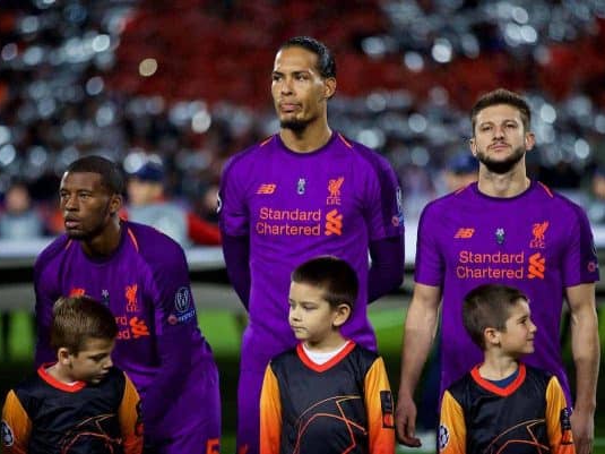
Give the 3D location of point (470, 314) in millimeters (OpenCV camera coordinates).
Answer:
(674, 348, 10890)

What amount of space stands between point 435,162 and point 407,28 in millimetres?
34491

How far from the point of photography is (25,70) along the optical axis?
50047 millimetres

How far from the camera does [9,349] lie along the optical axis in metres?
27.0

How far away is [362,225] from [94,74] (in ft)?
111

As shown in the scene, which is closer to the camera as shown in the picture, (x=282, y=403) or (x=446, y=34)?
(x=282, y=403)

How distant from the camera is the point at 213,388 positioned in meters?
12.5

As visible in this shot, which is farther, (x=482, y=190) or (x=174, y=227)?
(x=174, y=227)

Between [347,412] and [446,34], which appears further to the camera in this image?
[446,34]

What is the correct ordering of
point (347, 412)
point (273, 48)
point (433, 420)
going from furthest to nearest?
point (273, 48)
point (433, 420)
point (347, 412)

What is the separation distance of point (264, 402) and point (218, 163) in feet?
134

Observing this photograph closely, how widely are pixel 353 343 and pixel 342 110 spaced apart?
227ft

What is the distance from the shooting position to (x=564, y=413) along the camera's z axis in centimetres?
1063

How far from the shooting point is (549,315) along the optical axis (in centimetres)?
1125

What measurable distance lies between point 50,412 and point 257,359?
122 centimetres

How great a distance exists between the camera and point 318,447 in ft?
34.4

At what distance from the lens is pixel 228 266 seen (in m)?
12.4

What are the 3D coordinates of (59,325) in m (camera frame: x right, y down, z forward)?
(-0.97, 0.39, 10.89)

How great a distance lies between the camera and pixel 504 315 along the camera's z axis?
35.2ft

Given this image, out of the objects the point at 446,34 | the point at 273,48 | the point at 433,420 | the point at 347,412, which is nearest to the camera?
the point at 347,412

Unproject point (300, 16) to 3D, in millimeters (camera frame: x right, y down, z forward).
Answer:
(-32, -2966, 38396)

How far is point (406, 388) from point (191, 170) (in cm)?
4124

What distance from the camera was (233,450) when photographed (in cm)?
1817
